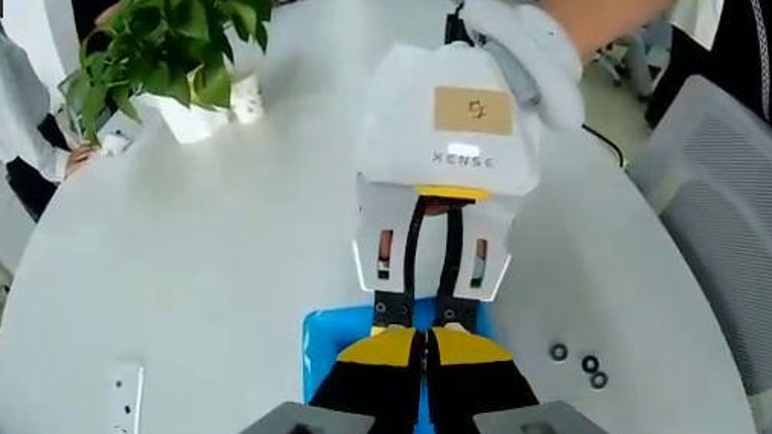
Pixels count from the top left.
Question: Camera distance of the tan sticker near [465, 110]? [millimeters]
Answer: 102 mm.

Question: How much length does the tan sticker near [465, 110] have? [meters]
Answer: 0.026 m.

